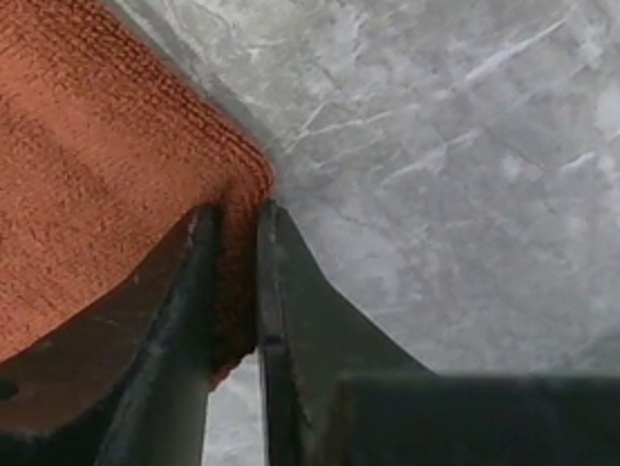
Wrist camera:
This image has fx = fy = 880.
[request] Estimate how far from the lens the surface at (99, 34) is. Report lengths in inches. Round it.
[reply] That's 5 in.
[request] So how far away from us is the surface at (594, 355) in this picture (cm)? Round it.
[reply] Its depth is about 17 cm.
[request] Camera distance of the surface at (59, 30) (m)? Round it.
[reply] 0.13 m.
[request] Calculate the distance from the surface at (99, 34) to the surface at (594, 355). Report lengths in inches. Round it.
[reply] Roughly 4 in.
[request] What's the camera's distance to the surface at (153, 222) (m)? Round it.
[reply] The camera is 0.15 m from the surface at (153, 222).
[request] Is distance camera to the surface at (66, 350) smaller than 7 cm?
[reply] Nope
